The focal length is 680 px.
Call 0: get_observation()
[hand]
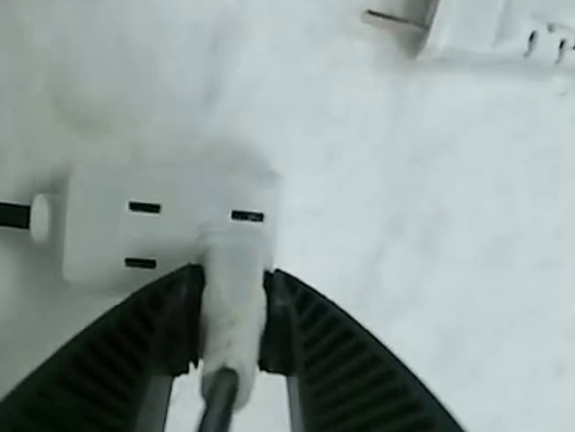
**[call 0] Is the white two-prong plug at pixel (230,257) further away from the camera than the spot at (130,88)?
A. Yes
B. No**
B

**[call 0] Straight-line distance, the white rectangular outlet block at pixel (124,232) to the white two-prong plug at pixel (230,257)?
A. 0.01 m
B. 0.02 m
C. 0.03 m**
C

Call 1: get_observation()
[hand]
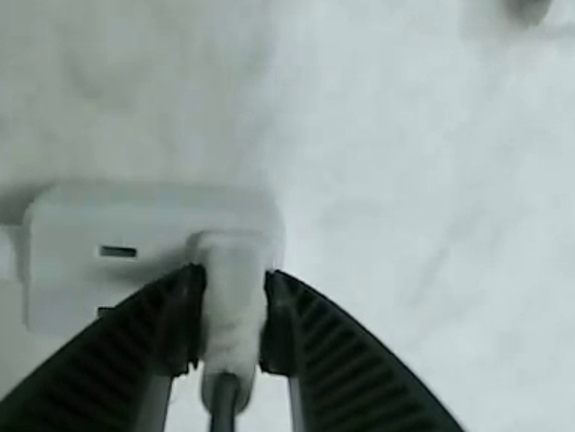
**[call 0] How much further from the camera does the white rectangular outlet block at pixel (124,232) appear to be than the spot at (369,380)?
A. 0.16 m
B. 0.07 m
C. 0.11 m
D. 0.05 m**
D

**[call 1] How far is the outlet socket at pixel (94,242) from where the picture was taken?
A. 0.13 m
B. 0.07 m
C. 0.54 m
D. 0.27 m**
A

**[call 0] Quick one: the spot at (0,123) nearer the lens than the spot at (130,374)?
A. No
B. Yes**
A

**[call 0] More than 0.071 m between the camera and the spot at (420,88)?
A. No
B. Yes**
B

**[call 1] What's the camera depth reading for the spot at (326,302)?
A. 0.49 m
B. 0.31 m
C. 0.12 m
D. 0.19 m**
C

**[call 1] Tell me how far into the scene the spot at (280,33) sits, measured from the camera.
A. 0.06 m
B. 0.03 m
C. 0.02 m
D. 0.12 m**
D

